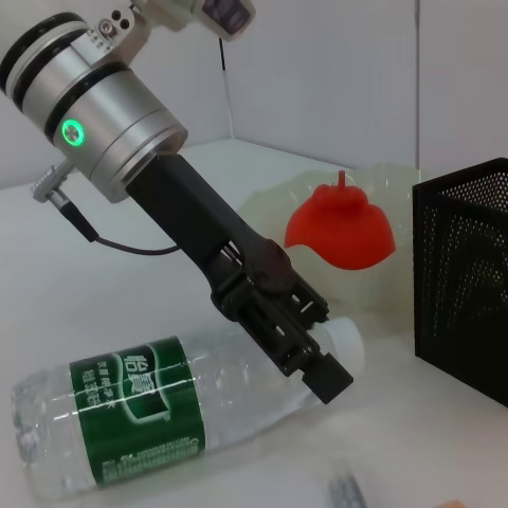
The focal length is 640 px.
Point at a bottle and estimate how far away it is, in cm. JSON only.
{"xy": [100, 420], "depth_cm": 28.6}
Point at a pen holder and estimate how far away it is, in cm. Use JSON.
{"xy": [504, 227], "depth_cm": 30.8}
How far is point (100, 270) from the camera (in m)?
0.573
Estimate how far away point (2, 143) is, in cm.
87.0
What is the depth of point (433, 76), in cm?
64.7
